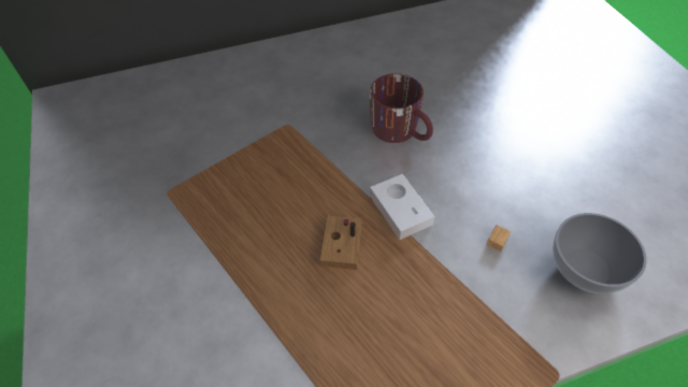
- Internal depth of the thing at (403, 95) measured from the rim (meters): 0.070
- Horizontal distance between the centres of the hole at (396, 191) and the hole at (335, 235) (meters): 0.112
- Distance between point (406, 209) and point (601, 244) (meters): 0.260
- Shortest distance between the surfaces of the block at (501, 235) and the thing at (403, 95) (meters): 0.167
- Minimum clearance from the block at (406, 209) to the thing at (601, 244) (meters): 0.154
